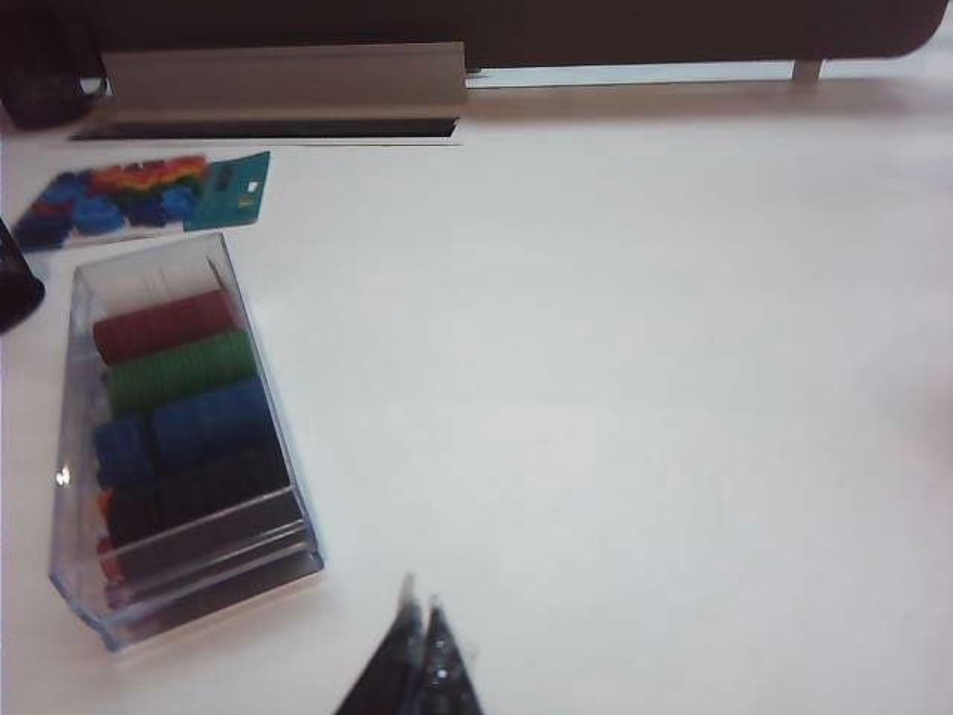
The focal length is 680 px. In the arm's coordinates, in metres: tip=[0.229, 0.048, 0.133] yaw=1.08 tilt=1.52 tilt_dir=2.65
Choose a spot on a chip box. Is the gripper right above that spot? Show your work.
Chip box: at (176, 440)
Spot straight below the gripper: below the picture
Offset right in the picture ~ -0.114 m
Offset up in the picture ~ 0.128 m
Picture right, in the arm's axes = (cos(yaw), sin(yaw)) = (cos(1.08), sin(1.08)) = (0.471, 0.882)
Picture up, in the arm's axes = (-sin(yaw), cos(yaw)) = (-0.882, 0.471)
Move = offset right * picture right + offset up * picture up = -0.114 * (0.471, 0.882) + 0.128 * (-0.882, 0.471) = (-0.167, -0.040) m
Target = tip + move = (0.229, 0.048) + (-0.167, -0.040) = (0.062, 0.008) m
Length of the move = sqrt((-0.167)**2 + (-0.040)**2) = 0.172 m
Lined up (within 0.02 m)? 0.172 >= 0.02, so no
